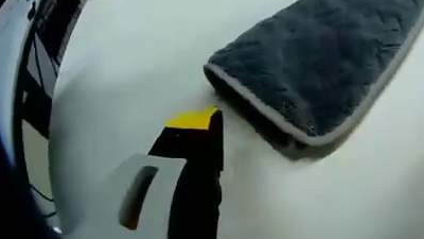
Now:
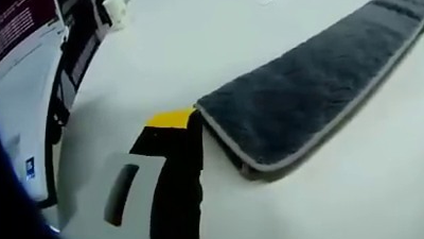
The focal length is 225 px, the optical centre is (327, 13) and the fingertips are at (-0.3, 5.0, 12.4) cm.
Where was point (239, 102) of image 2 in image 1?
[268, 54]
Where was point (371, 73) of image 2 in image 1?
[413, 16]
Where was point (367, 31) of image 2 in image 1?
out of view
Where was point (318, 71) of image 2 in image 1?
[355, 13]
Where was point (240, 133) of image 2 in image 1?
[277, 96]
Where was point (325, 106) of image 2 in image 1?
[377, 52]
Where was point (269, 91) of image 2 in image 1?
[303, 39]
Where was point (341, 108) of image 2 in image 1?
[394, 54]
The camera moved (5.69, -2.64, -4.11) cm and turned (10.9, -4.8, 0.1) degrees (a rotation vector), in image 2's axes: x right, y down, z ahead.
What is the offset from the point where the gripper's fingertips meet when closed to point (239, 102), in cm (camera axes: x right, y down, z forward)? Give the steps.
In image 1: (268, 54)
Lens distortion: too large to triangulate
Depth ≈ 20.2 cm
Right of the camera ≈ -8.9 cm
Down from the camera ≈ 8.9 cm
From the fingertips = (right, down, depth) - fingertips = (-8.9, 8.9, 20.2) - (-0.3, 5.0, 12.4) = (-8.6, 3.9, 7.8) cm
Would closing now pinch that exact spot? no
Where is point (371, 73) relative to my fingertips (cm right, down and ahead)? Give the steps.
In image 1: (413, 16)
Lens distortion: small
Without the rotation = (413, 16) rotated by (-10.9, 4.8, -0.1) degrees = (438, 60)
Shift in x = 438 - 371 = 67 px
Pixels from centre = 438 - 327 = 111 px
Depth = (focal length · move right - pixels from centre · move ahead) / shift = (225 · 5.69 - 111 · (-4.11)) / 67 = (1280.25 - (-456.21)) / 67 = 1736.46 / 67 = 25.9 cm
Right of the camera ≈ 5.2 cm
Down from the camera ≈ 7.2 cm
From the fingertips = (right, down, depth) - fingertips = (5.2, 7.2, 25.9) - (-0.3, 5.0, 12.4) = (5.5, 2.2, 13.5) cm
Would closing now pinch that exact spot? no
